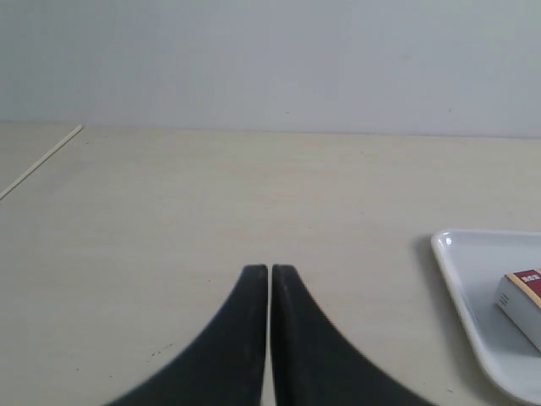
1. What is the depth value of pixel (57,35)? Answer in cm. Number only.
61.2
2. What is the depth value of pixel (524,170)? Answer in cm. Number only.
55.4
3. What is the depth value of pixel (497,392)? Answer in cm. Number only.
28.5
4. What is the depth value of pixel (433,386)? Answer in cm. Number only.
29.1
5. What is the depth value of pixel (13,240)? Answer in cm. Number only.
43.6
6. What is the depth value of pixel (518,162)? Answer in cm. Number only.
57.3
